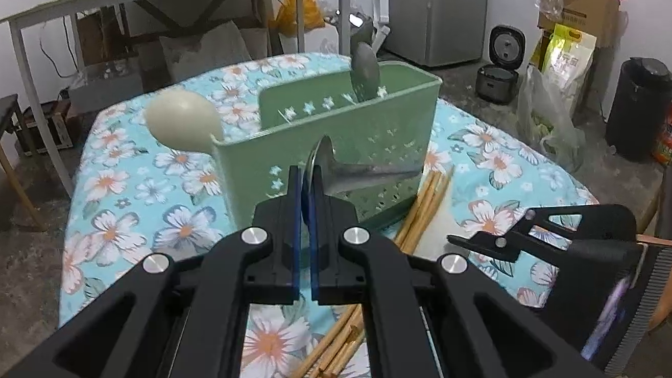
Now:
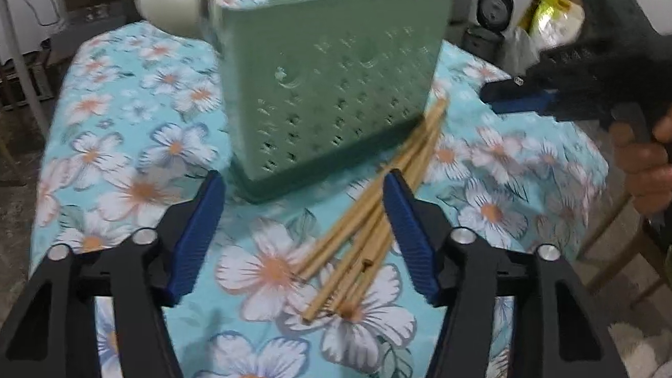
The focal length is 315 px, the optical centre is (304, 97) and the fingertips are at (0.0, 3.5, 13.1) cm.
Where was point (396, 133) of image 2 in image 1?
[395, 212]
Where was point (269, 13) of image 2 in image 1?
[254, 143]
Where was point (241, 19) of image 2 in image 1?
[229, 150]
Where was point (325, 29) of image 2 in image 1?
[308, 147]
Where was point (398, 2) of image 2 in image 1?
[379, 108]
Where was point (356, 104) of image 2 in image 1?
[343, 201]
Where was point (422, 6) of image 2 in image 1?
[406, 105]
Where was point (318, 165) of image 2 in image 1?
[312, 252]
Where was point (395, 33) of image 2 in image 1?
[378, 137]
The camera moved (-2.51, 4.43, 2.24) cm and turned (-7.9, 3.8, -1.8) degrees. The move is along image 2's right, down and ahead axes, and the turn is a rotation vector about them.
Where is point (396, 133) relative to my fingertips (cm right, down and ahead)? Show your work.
Same point in image 1: (395, 212)
Lens distortion: too large to triangulate
Estimated depth: about 27.6 cm
Right of the camera: about 8.3 cm
Down from the camera: about 3.2 cm
Offset = (right, down, depth) - fingertips = (8.3, 3.2, 27.6) - (0.0, 3.5, 13.1) = (8.3, -0.3, 14.5) cm
Between the fingers? no
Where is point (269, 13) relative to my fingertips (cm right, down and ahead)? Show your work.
Same point in image 1: (254, 143)
Lens distortion: small
With the camera's turn undone = (254, 143) rotated by (7.9, -3.8, 1.8) degrees = (232, 98)
Parallax in y = 98 - 13 = 85 px
Pixels from centre = 98 - 97 = 1 px
Depth = (focal length * move down - pixels from centre * move ahead) / parallax = (315 * 4.43 - 1 * 2.24) / 85 = (1395.45 - 2.24) / 85 = 1393.21 / 85 = 16.4 cm
Right of the camera: about -1.9 cm
Down from the camera: about -4.6 cm
Offset = (right, down, depth) - fingertips = (-1.9, -4.6, 16.4) - (0.0, 3.5, 13.1) = (-1.9, -8.1, 3.3) cm
Between the fingers? no
